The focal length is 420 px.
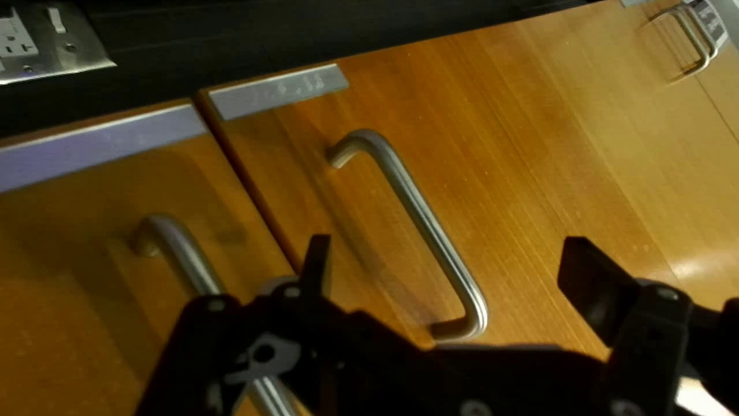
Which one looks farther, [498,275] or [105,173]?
[498,275]

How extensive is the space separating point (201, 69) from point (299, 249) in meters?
0.441

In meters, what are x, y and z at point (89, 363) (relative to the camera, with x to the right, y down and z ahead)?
(-0.083, 0.046, 0.125)

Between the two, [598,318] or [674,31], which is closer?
[598,318]

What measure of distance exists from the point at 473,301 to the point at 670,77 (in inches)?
23.48

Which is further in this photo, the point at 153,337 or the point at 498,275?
the point at 498,275

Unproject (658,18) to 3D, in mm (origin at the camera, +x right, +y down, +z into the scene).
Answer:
(444, -292, 653)

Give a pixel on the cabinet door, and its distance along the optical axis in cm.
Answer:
[519,202], 27.1 cm

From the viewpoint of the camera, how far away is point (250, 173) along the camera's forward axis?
6.85 inches

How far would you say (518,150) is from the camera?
293 mm

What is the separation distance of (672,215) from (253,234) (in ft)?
1.342

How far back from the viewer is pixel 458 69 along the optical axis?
289mm

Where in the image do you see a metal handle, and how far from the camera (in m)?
(424,220), 0.166 m

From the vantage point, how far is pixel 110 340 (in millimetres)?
130

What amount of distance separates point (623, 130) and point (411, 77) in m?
0.276

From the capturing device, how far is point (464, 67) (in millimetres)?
295

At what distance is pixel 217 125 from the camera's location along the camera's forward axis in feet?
0.571

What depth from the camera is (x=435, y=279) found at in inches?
8.12

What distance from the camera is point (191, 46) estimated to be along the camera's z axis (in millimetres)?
531
